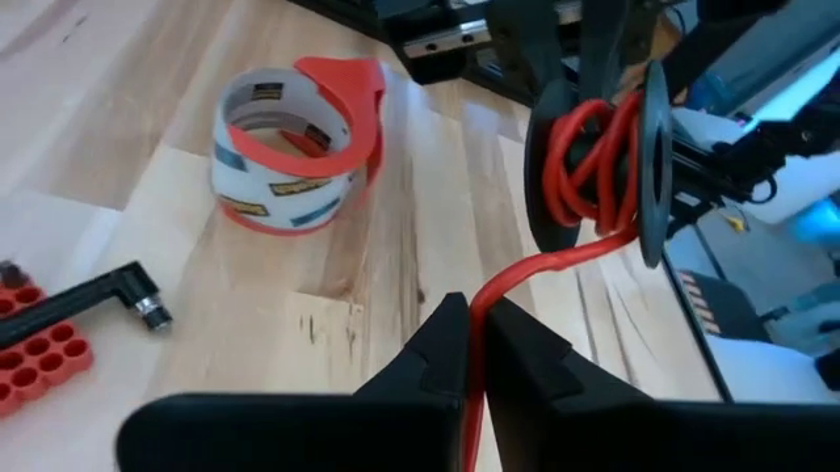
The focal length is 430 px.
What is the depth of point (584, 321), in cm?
32.6
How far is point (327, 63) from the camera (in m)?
0.26
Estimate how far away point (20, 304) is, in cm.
16.1
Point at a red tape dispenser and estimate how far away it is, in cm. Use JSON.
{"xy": [284, 192], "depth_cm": 22.0}
